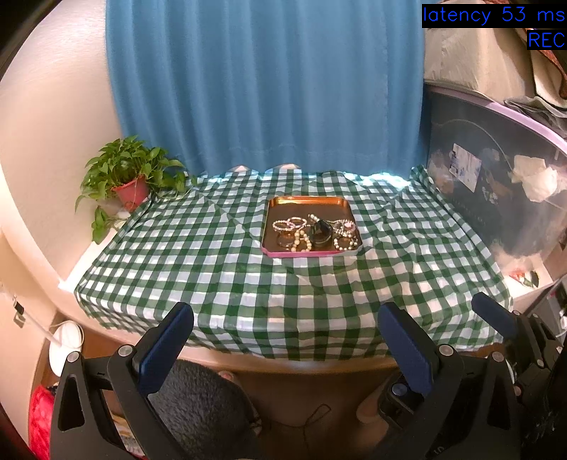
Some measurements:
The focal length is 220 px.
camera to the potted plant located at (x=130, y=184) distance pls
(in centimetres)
61 cm
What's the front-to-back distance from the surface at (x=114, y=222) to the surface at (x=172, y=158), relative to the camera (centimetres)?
12 cm
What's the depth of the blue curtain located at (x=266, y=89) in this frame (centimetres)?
63 cm
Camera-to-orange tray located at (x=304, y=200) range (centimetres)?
68 cm
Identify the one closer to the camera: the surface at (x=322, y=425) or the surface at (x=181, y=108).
the surface at (x=322, y=425)
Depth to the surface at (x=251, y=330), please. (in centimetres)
38 cm
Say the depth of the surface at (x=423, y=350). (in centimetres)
8 cm
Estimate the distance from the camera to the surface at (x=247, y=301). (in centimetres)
42 cm
